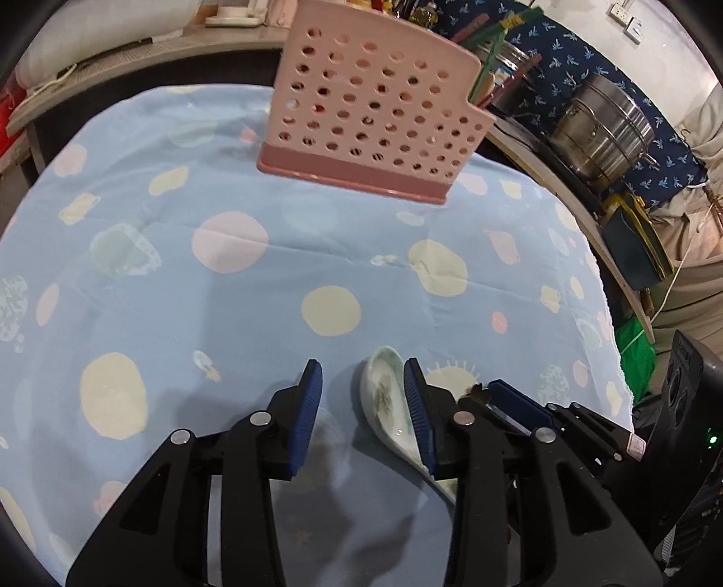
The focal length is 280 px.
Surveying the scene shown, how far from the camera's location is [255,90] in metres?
0.24

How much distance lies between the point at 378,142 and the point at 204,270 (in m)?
0.16

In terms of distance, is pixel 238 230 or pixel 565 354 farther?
pixel 565 354

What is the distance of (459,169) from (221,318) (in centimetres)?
23.6

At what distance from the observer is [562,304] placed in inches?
9.99

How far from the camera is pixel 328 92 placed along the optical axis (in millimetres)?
161

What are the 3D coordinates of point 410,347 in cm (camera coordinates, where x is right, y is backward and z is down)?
(3.0, -17.0, 3.4)

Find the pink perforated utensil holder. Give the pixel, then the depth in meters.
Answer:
(380,118), 0.179 meters

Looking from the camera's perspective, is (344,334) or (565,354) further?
(565,354)

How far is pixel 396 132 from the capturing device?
19.0 cm

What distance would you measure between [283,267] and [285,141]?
10.4 cm

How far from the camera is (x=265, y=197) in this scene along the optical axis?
0.19m

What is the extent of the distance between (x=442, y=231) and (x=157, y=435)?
0.840 feet

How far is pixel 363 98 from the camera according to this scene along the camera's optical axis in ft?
0.54

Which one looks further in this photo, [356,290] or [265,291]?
[356,290]

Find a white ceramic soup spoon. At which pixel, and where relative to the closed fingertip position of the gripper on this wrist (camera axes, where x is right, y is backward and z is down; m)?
[388,398], offset (0.015, -0.013, 0.022)

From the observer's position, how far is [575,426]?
12.1cm

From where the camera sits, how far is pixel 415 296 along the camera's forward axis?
0.19 metres

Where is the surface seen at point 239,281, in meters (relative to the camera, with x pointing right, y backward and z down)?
(-0.072, -0.153, -0.007)

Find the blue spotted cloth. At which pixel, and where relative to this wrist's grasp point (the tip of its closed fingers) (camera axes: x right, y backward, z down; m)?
(227, 315), offset (-0.074, -0.010, -0.022)
